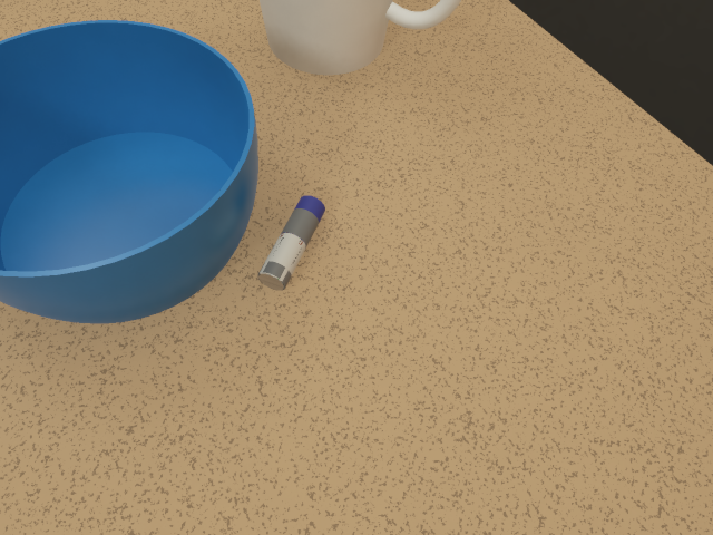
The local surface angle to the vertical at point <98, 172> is 90 degrees.
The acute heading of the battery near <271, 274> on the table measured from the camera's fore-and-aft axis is 16 degrees.
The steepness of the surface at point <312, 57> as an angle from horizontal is 84 degrees.
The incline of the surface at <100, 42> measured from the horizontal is 88 degrees.
